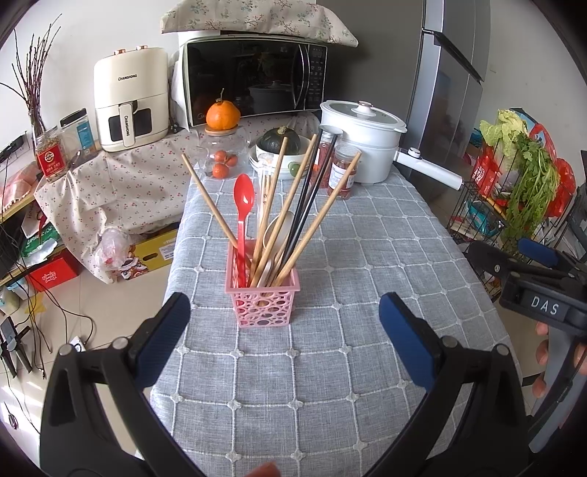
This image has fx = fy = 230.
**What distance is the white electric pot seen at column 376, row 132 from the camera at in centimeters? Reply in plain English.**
Looking through the camera, the white electric pot seen at column 376, row 132 is about 44.6 cm away.

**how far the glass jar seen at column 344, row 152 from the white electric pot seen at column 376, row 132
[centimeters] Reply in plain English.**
The distance of the glass jar seen at column 344, row 152 from the white electric pot seen at column 376, row 132 is about 10.4 cm.

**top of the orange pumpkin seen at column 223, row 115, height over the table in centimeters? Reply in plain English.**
Measured up from the table, the highest point of the orange pumpkin seen at column 223, row 115 is at 19.1 cm.

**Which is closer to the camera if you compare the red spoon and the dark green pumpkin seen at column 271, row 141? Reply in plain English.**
Comparing the red spoon and the dark green pumpkin seen at column 271, row 141, the smaller distance from the camera belongs to the red spoon.

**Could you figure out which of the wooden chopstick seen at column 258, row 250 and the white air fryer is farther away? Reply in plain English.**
Of the pair the wooden chopstick seen at column 258, row 250 and the white air fryer, the one farther out is the white air fryer.

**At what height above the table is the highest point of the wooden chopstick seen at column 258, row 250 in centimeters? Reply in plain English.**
The top of the wooden chopstick seen at column 258, row 250 is 16.1 cm above the table.

